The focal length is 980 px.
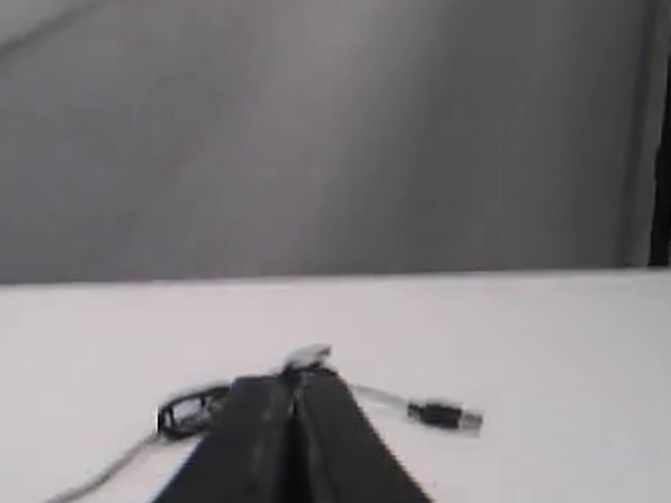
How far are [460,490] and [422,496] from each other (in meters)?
0.423

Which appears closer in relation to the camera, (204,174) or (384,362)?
(384,362)

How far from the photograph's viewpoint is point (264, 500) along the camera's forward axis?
0.283 ft

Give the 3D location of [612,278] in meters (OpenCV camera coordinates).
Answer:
(0.198, 0.019, 0.722)

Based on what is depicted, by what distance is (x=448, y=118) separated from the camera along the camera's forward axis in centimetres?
114.1

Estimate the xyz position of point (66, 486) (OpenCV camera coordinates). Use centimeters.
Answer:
(-13.6, 11.9, 49.5)

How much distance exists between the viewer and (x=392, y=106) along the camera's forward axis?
1.133 m

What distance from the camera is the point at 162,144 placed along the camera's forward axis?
112.6 centimetres

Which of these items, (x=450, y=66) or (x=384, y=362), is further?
(x=450, y=66)

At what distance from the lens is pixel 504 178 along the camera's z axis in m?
1.169

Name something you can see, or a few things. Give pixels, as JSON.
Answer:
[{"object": "coiled cable", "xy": [198, 414]}]

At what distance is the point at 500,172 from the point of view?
116.6 cm

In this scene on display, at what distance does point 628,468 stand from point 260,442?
45.3 centimetres

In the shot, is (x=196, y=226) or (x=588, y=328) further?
(x=196, y=226)

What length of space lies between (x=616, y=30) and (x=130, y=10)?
0.541 metres

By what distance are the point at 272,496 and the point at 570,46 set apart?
1.099 meters

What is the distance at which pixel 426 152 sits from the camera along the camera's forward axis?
115.2 cm

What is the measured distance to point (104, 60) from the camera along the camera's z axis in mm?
1085
